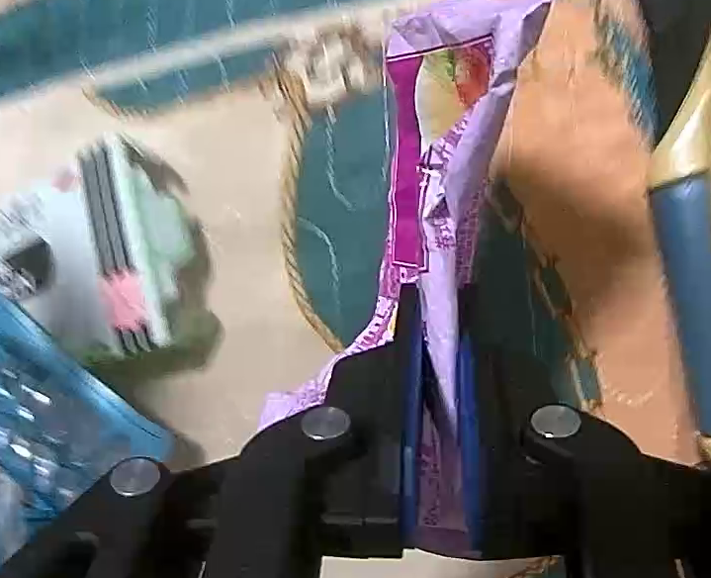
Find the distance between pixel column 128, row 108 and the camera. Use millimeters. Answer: 216
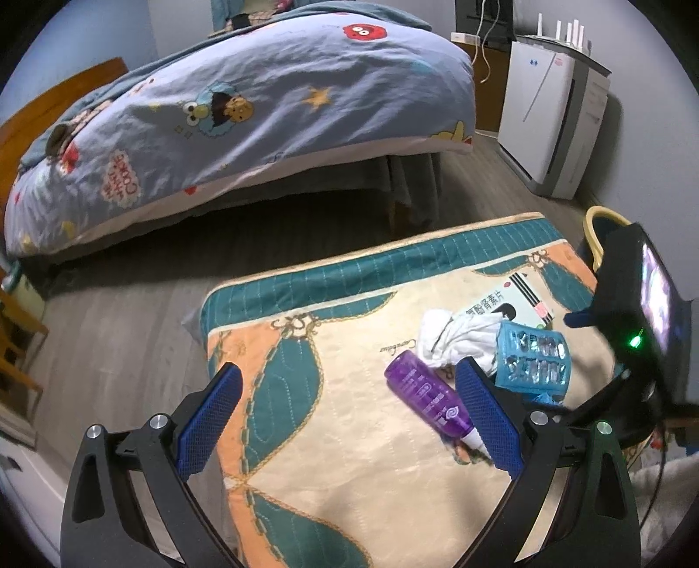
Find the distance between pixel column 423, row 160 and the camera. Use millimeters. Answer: 482
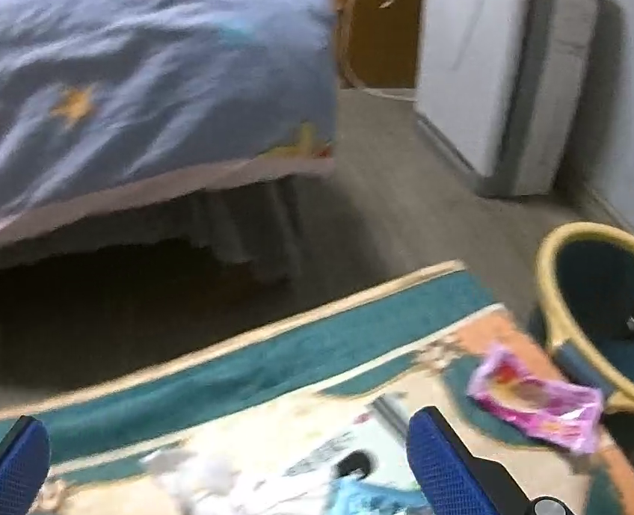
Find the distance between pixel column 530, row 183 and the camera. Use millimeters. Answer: 1004
